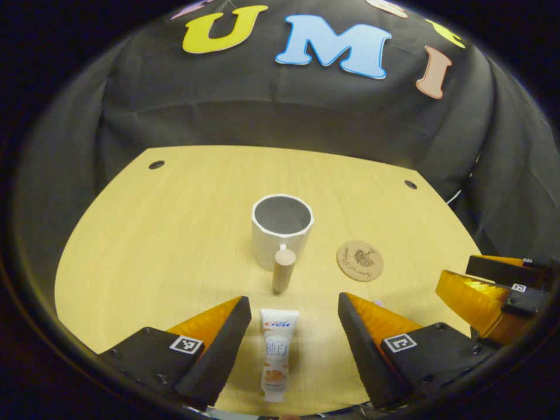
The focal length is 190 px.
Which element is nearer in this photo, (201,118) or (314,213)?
(314,213)

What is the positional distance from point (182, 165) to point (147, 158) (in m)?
0.213

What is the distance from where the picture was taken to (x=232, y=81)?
1.540 feet

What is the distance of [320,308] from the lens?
243mm

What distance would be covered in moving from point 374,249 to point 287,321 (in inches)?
9.30

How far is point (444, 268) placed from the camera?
0.304 m

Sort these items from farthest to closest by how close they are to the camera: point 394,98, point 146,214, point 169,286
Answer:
1. point 394,98
2. point 146,214
3. point 169,286

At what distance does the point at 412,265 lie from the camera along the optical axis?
315 millimetres

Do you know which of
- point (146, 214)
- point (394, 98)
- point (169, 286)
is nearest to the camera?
point (169, 286)

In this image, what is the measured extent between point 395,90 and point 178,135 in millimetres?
853

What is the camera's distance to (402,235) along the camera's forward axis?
382 millimetres

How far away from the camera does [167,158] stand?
1.807 feet

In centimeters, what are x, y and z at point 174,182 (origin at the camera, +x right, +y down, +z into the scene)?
(-28.7, -8.4, 44.2)

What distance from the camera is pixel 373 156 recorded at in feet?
2.142

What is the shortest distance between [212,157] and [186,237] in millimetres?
358

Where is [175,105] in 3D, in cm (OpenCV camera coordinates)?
(-41.0, -45.2, 52.4)

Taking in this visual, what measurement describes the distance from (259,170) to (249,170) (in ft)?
0.100

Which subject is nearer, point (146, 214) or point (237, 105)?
point (146, 214)

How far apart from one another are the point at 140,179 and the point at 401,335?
2.128ft

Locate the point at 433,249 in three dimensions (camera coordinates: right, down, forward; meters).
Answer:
(0.393, 0.113, 0.351)

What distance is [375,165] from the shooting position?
663 mm

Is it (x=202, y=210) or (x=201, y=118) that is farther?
(x=201, y=118)

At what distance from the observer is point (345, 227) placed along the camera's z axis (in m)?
0.386
